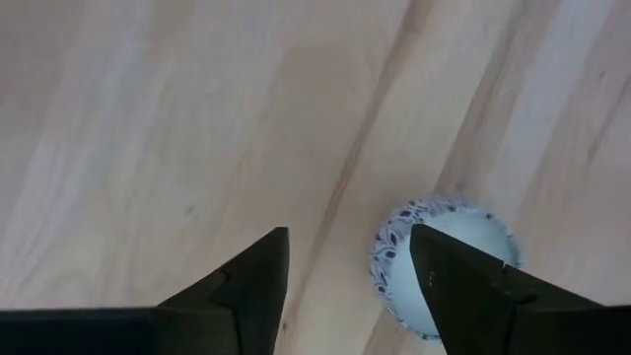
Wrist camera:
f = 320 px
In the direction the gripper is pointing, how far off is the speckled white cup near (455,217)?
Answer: 1.8 cm in the pointing direction.
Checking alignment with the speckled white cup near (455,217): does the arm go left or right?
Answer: It's right for the speckled white cup near (455,217).
